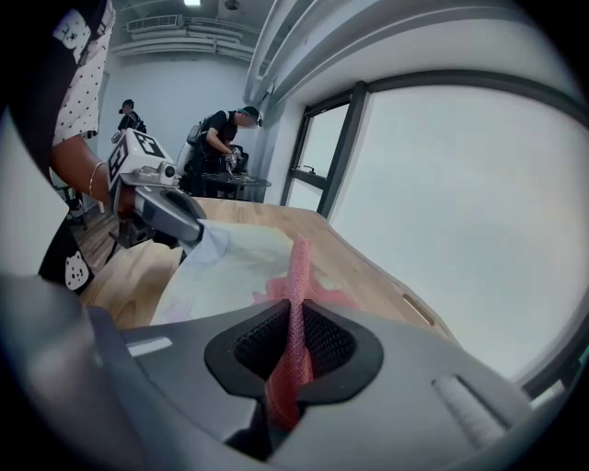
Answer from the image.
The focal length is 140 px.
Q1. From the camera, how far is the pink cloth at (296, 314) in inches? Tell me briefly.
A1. The camera depth at the pink cloth at (296, 314) is 3.8in.

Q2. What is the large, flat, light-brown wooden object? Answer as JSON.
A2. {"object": "table"}

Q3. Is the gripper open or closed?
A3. The gripper is closed on a piece of pink fabric.

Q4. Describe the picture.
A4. In a fisheye view, a gripper pinches a pink cloth over a wooden table by large windows, while a person at the left holds another gripper device on a pale cloth and two people in dark clothes stand in the background.

